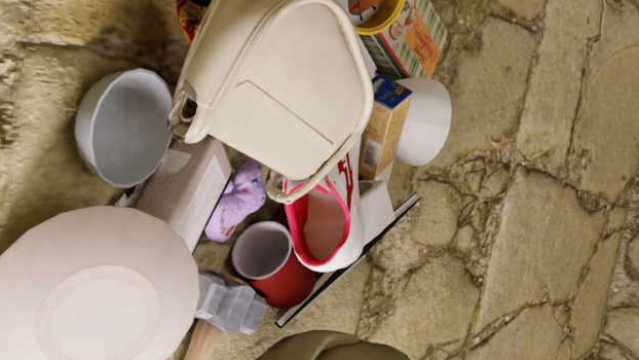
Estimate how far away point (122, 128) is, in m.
0.815
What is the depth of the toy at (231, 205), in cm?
101.2
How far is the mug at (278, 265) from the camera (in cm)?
108.6
